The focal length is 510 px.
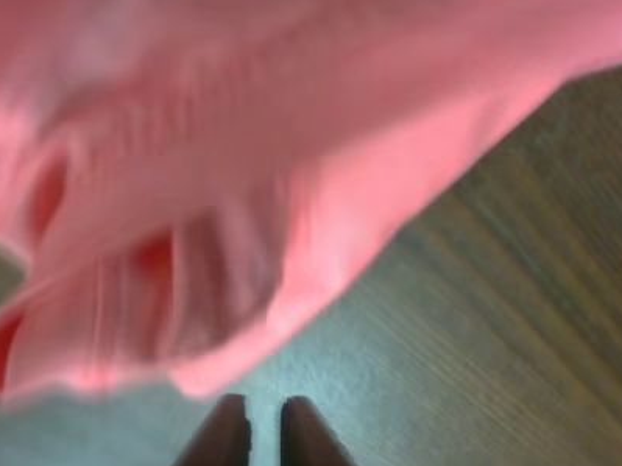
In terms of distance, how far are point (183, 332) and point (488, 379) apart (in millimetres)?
119

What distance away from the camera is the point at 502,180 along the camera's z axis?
14.9cm

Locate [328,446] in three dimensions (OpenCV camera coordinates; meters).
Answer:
(0.002, 0.030, 0.071)

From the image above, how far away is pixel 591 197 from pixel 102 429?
0.169 metres

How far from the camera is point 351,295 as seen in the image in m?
0.156

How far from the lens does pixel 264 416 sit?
0.559ft

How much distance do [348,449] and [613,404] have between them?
9.8 centimetres

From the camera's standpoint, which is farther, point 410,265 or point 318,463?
point 410,265

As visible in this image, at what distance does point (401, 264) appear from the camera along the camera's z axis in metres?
0.154

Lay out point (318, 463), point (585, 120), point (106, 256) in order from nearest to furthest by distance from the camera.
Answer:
point (318, 463), point (106, 256), point (585, 120)

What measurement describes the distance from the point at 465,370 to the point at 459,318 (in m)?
0.021

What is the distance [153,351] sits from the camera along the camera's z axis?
10.0 cm

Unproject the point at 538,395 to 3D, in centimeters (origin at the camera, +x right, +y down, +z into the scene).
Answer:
(8.0, 5.7, 18.5)

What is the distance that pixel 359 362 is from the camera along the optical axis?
0.167m

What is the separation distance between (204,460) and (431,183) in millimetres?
98

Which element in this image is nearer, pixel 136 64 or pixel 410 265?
pixel 136 64

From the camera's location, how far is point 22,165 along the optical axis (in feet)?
0.358

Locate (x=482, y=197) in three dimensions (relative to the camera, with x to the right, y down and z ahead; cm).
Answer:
(4.8, -1.0, 15.0)

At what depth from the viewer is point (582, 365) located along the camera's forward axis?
0.183 m

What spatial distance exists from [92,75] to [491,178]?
0.108 metres

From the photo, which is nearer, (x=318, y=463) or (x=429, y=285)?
(x=318, y=463)

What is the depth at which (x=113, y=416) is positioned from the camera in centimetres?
16.1

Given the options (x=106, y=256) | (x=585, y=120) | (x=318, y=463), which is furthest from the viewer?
(x=585, y=120)
